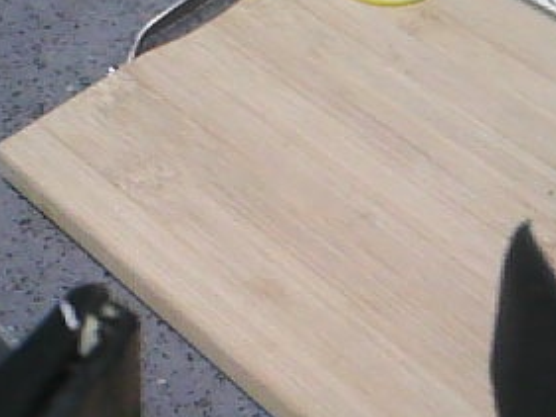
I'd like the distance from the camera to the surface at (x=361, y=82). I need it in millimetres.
Approximately 421 millimetres.
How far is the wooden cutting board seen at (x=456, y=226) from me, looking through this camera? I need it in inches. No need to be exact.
Approximately 15 inches.
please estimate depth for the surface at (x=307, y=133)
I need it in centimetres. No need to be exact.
Approximately 40 centimetres.
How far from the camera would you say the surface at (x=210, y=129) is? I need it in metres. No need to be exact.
Approximately 0.40 metres.
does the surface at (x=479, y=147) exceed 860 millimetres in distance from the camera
No.
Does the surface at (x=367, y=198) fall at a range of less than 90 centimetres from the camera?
Yes.
